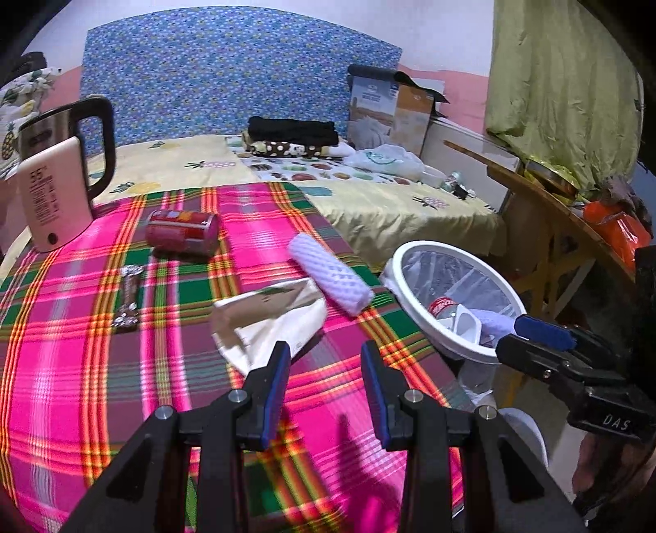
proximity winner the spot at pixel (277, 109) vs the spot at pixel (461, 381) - the spot at pixel (461, 381)
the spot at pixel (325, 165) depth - 98.5 cm
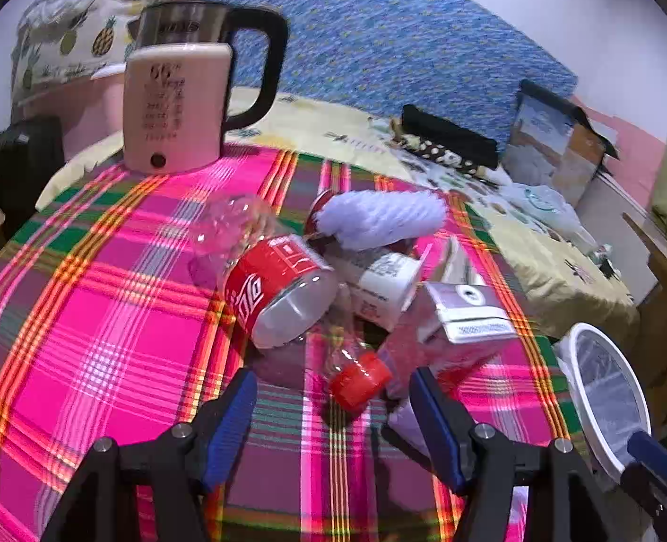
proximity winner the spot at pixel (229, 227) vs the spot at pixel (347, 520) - the spot at pixel (347, 520)
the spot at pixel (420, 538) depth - 9.7 cm
